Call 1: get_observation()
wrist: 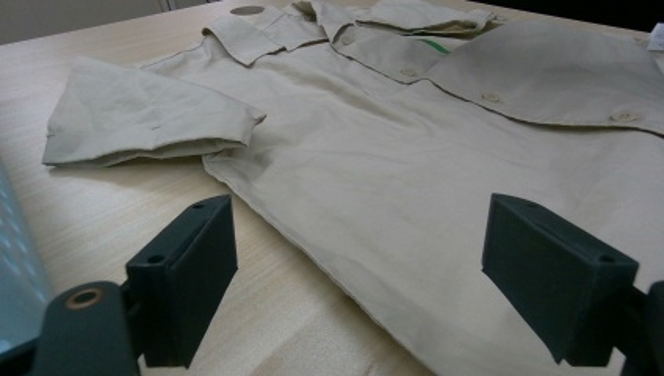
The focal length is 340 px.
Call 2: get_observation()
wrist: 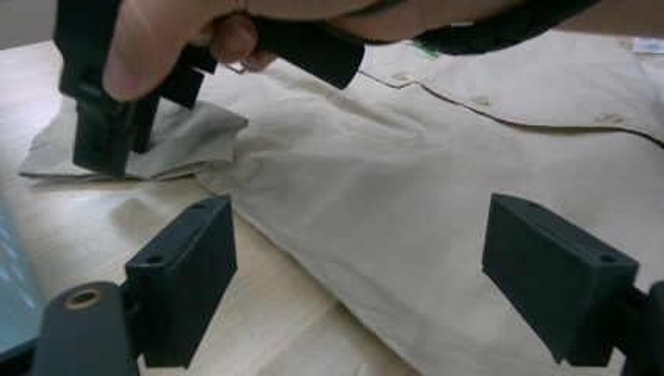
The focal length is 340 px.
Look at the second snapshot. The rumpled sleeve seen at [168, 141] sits 21.1 cm from the camera.
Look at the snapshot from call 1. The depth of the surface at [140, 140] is 19.5 cm.
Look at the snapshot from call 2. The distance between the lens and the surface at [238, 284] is 14.6 cm.
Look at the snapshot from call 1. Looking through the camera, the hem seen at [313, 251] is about 15.7 cm away.
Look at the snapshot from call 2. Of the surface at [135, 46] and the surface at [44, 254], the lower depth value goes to the surface at [135, 46].
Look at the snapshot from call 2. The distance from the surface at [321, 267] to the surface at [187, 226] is 8.2 cm.
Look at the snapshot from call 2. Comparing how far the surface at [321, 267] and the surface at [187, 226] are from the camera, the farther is the surface at [321, 267].
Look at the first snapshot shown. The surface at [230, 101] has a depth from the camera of 20.6 cm.
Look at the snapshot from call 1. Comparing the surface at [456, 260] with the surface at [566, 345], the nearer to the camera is the surface at [566, 345].
